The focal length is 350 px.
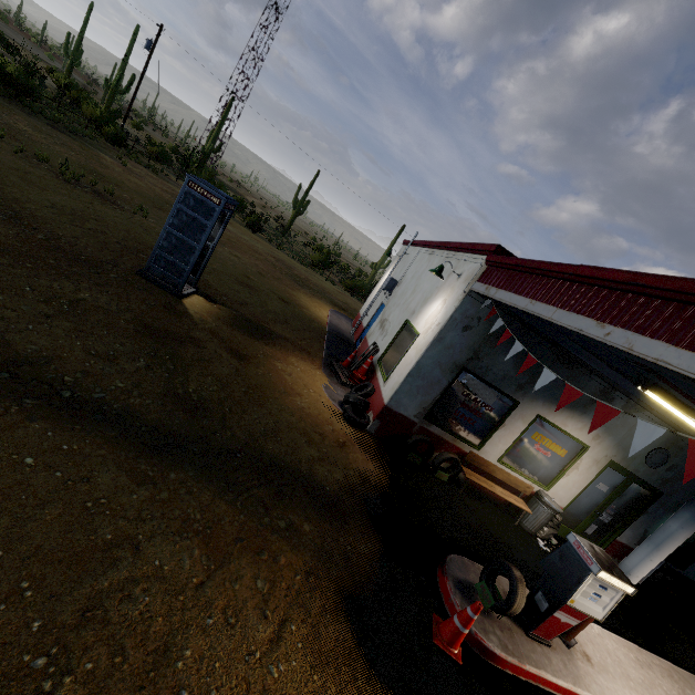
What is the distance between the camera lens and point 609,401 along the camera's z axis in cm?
851

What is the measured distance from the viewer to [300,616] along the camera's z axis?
3688 millimetres

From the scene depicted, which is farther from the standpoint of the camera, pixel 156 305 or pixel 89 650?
pixel 156 305

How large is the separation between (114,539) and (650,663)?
913cm

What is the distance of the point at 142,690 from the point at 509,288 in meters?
6.64

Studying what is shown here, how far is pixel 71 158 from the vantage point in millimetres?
14759

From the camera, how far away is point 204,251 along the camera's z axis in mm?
9290

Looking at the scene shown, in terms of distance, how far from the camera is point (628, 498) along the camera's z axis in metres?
9.50

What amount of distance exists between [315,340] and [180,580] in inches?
379

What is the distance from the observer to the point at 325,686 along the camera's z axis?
10.7ft

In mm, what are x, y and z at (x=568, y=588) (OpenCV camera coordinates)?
(3027, 3302, 4863)

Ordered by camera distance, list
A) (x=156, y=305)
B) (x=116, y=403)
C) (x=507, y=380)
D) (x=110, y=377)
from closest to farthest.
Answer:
1. (x=116, y=403)
2. (x=110, y=377)
3. (x=156, y=305)
4. (x=507, y=380)

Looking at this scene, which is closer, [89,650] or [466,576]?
[89,650]

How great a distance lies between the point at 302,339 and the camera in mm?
11812

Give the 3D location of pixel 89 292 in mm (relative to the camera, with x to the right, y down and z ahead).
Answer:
(-4834, -1023, 6598)

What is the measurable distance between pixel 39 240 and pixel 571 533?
35.9 ft

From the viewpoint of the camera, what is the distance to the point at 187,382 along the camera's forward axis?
6016mm

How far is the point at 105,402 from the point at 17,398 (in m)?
0.88

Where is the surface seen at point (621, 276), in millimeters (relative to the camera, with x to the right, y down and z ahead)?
(3024, -787, 3932)

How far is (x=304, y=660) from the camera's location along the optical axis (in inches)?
132

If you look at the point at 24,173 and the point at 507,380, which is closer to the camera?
the point at 507,380

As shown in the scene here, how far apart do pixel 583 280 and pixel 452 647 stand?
4.86m

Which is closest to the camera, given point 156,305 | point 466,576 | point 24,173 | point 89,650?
point 89,650
